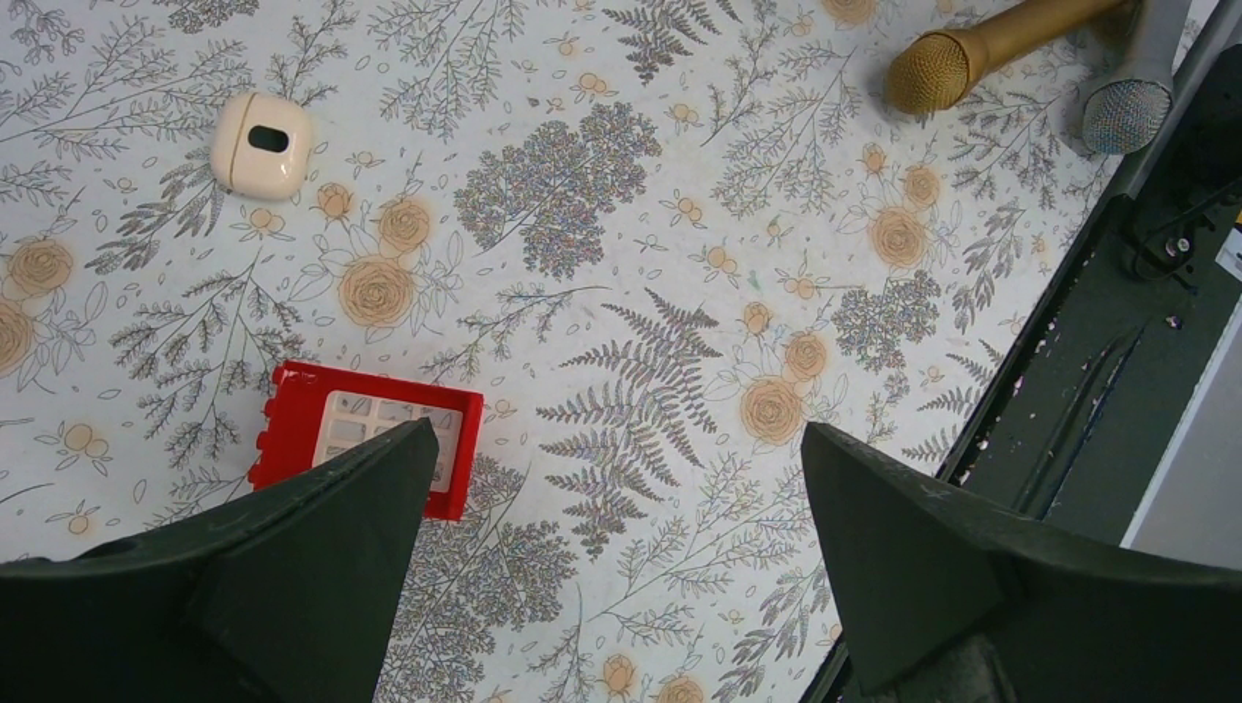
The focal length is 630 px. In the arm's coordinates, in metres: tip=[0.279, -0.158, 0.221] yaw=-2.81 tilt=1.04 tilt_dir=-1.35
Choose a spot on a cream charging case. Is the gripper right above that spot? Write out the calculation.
Cream charging case: pixel (265, 131)
Going straight down, the gripper lands at: (548, 449)
Offset right in the image ≈ -0.151 m
Offset up in the image ≈ 0.159 m
Image right, in the arm's axes = (cos(yaw), sin(yaw)) = (cos(-2.81), sin(-2.81)) = (-0.946, -0.326)
Image up, in the arm's axes = (-sin(yaw), cos(yaw)) = (0.326, -0.946)
Move = offset right × image right + offset up × image up = -0.151 × (-0.946, -0.326) + 0.159 × (0.326, -0.946) = (0.195, -0.101) m
Target = tip + move = (0.279, -0.158) + (0.195, -0.101) = (0.474, -0.259) m
Length of the move = √(0.195² + (-0.101)²) = 0.220 m
Lined up (within 0.02 m)? 0.220 ≥ 0.02, so no
